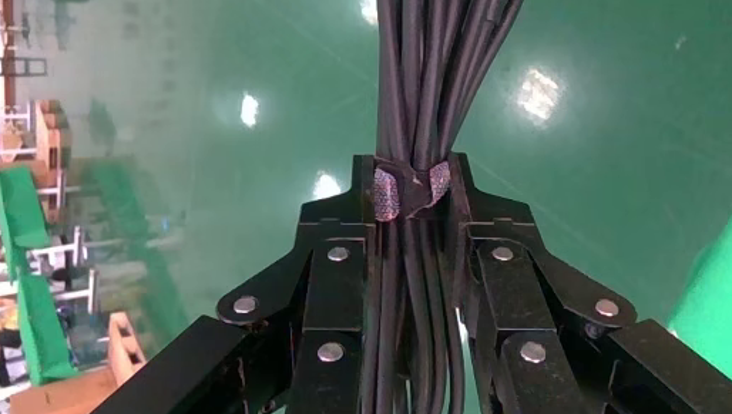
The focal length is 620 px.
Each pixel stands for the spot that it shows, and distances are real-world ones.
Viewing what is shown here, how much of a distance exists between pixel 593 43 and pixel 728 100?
11.4cm

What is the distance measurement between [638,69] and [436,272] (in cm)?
37.0

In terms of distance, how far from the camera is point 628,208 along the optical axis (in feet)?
1.579

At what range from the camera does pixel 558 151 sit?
0.524 metres

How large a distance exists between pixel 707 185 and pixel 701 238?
38 millimetres

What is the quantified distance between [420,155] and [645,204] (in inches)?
14.79

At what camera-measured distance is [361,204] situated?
0.143 m

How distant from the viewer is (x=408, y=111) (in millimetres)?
150

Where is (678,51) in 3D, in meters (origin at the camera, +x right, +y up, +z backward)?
(0.222, 0.111, -0.429)

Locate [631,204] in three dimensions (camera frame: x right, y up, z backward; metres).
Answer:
(0.207, 0.003, -0.479)

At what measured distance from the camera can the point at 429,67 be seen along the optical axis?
145mm

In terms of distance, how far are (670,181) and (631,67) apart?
0.090 metres

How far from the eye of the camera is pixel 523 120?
21.67 inches

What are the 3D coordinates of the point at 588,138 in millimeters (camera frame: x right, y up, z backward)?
(182, 56, -500)

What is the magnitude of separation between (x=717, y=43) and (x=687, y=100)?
4.3cm

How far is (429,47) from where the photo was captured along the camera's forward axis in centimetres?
14.4

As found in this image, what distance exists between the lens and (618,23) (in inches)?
18.14

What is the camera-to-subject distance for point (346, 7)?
72.3 centimetres
